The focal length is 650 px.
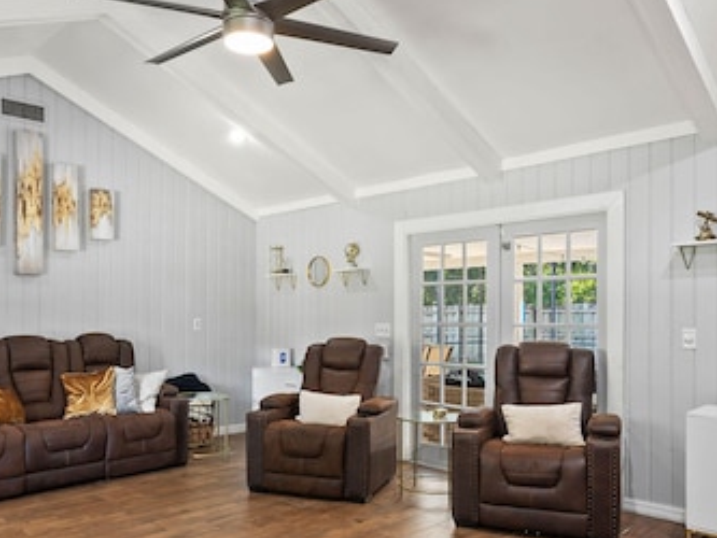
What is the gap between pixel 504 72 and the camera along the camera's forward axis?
415cm

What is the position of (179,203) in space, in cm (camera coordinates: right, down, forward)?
(-178, -63, 652)

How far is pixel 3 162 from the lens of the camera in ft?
17.5

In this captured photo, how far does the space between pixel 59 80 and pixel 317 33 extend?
3.57 meters

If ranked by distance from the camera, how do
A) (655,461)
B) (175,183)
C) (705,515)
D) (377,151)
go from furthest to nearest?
(175,183), (377,151), (655,461), (705,515)

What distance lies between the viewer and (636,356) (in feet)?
13.9

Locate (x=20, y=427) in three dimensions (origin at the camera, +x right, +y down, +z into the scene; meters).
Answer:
(-2.39, 1.12, 4.42)

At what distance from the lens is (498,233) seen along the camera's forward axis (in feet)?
16.6

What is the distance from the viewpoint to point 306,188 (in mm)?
6394

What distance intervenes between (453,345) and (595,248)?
1.35 meters

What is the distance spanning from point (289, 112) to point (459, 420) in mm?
2750

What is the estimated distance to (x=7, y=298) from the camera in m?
5.24

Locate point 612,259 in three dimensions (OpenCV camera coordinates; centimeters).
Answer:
(168, -5, 440)

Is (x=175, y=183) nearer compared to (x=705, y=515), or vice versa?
(x=705, y=515)

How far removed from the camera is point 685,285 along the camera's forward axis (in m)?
4.07

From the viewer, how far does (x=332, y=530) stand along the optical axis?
3.65 metres

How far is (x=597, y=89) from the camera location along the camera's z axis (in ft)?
13.4

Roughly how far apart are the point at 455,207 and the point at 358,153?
0.93m

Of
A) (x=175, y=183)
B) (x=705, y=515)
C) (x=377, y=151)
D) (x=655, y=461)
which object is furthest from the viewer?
(x=175, y=183)

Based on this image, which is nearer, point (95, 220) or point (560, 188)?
point (560, 188)

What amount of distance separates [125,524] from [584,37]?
3812 millimetres

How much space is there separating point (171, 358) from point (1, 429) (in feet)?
6.88

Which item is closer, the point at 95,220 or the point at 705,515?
the point at 705,515
